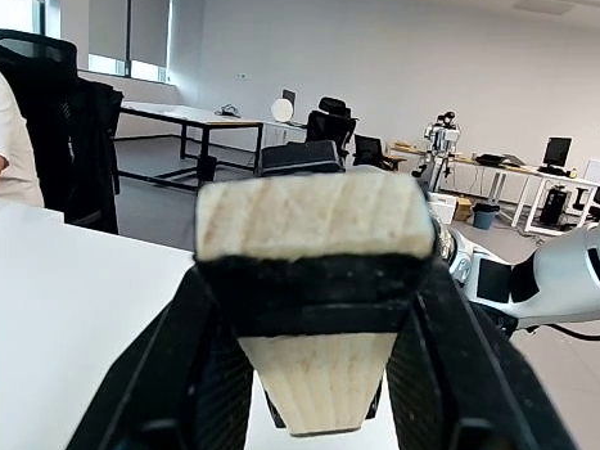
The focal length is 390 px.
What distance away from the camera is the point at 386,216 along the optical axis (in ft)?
0.19

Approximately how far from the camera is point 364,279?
60mm

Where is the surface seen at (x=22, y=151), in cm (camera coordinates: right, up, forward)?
(-74.7, 20.0, 106.8)

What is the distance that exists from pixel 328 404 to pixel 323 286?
5.9cm

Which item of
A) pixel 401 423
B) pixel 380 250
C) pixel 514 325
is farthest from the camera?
pixel 514 325

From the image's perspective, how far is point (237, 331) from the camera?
0.226ft

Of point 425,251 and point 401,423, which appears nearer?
point 425,251

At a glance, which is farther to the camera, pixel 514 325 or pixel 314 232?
pixel 514 325

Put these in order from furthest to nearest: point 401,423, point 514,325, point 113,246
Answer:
point 113,246 > point 514,325 > point 401,423

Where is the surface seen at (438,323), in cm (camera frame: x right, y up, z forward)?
(2.3, -1.6, 6.5)

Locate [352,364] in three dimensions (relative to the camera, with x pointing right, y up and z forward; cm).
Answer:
(1.1, -2.9, 8.2)

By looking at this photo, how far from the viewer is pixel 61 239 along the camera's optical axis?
71.3 cm

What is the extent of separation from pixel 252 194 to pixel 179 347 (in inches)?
1.05

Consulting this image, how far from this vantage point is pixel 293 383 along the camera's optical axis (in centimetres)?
9.1

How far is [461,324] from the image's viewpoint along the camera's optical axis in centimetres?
6.5

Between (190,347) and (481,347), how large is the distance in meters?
0.04

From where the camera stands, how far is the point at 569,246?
0.34 m

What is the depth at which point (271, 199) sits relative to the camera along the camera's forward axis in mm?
60

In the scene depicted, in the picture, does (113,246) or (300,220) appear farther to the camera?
(113,246)

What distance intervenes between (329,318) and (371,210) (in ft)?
0.07

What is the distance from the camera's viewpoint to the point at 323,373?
0.283 feet
